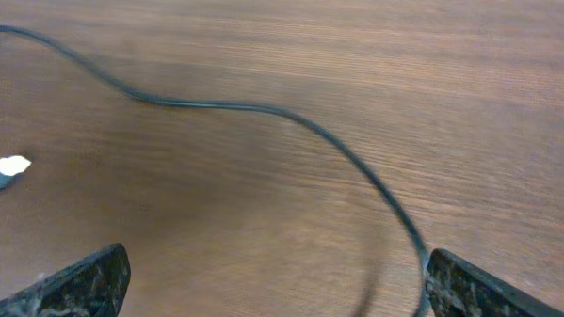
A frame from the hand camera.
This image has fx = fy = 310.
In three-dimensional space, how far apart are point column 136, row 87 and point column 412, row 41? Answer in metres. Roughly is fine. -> 0.26 metres
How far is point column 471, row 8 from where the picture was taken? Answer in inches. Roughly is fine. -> 11 inches
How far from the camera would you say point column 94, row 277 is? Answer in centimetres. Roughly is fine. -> 8 centimetres
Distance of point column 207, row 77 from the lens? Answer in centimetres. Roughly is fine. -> 28 centimetres
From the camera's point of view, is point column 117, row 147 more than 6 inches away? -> yes
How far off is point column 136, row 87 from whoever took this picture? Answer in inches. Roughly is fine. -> 11 inches
